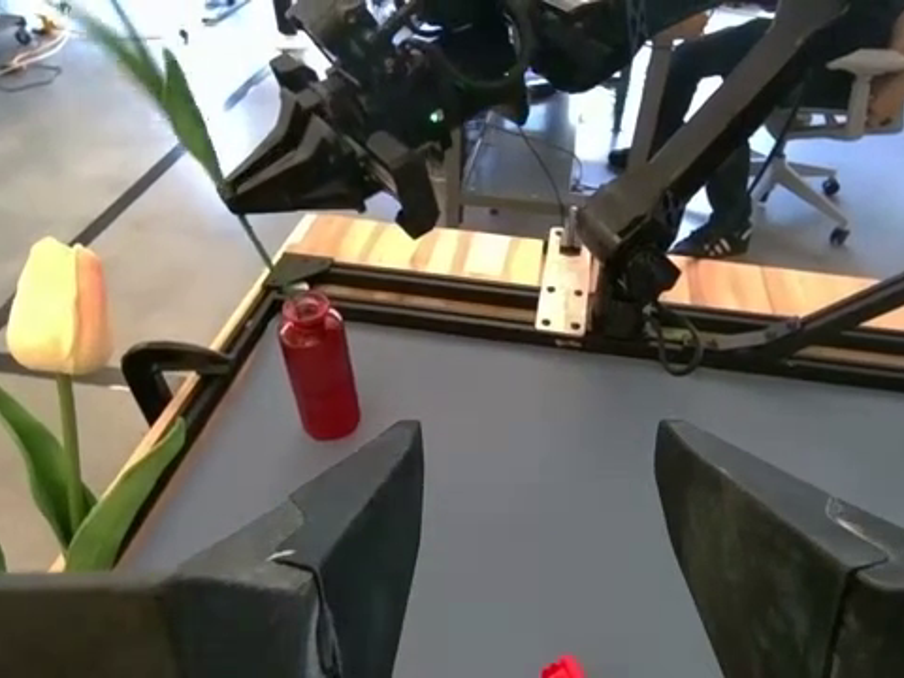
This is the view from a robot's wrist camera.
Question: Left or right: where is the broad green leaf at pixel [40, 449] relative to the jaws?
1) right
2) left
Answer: 2) left

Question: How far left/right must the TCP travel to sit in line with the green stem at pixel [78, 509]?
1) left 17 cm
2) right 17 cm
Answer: 1) left 17 cm

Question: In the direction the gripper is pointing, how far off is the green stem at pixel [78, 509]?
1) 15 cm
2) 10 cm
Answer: 2) 10 cm

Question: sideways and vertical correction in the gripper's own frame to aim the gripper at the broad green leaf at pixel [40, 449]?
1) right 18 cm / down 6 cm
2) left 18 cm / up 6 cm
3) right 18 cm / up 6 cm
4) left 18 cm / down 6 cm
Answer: 4) left 18 cm / down 6 cm

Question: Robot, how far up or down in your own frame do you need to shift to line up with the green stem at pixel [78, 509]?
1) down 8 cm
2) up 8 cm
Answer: 1) down 8 cm

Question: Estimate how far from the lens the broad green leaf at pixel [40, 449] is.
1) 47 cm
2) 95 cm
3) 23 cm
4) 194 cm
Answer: 3) 23 cm

